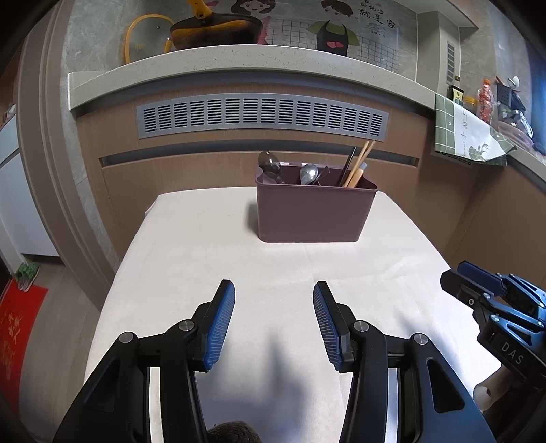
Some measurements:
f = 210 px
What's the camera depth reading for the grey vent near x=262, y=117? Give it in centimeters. 39.9 cm
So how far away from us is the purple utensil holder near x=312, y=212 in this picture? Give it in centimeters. 30.9 cm
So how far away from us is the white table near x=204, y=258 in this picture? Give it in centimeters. 30.3 cm
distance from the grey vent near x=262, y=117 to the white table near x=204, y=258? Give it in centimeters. 30.8 cm
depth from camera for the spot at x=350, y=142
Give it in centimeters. 45.0 cm
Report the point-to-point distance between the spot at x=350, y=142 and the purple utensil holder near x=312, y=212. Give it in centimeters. 26.5 cm
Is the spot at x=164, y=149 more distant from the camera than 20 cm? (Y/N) Y
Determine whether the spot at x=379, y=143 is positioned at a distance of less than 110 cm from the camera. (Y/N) Y
